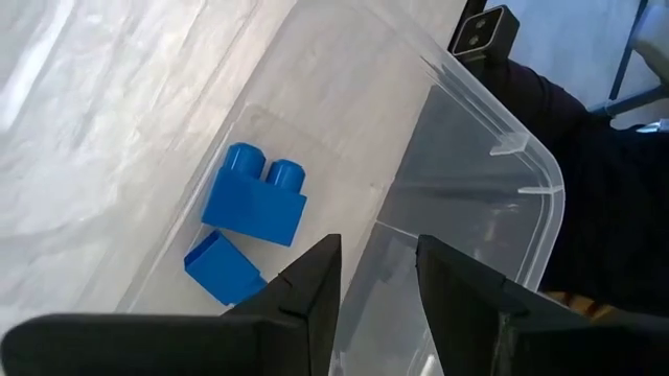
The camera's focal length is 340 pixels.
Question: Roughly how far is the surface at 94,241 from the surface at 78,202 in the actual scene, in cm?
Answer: About 2.8 cm.

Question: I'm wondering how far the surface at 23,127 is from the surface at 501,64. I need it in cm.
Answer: About 35.9 cm.

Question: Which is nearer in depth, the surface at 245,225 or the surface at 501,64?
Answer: The surface at 245,225.

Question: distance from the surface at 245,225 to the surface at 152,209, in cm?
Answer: About 7.2 cm.

